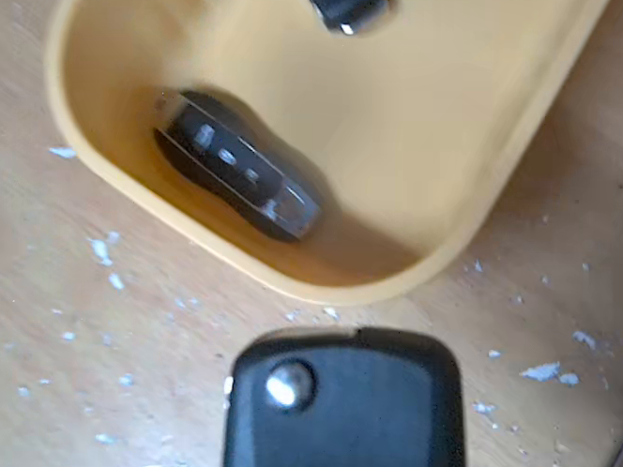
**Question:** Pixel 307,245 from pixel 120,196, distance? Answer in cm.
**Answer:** 8.9 centimetres

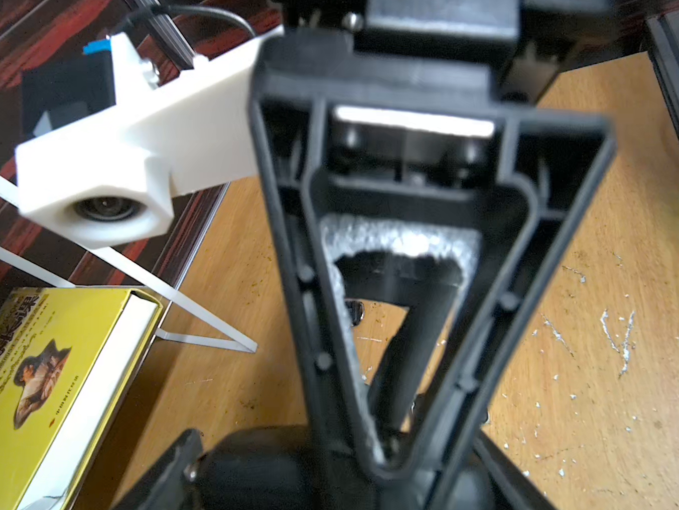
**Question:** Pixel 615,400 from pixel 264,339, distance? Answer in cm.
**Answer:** 36.7 centimetres

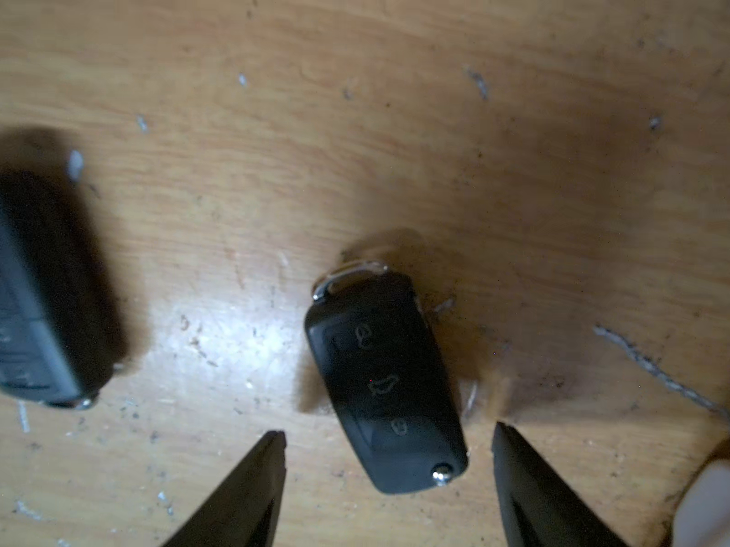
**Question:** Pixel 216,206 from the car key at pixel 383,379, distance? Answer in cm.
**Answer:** 6.4 centimetres

